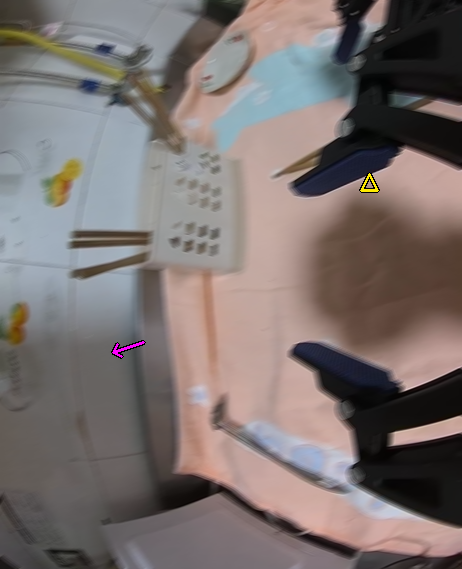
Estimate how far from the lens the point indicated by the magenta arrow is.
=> 358 mm.
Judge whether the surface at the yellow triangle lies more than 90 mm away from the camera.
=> Yep.
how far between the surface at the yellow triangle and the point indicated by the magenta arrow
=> 422 mm.
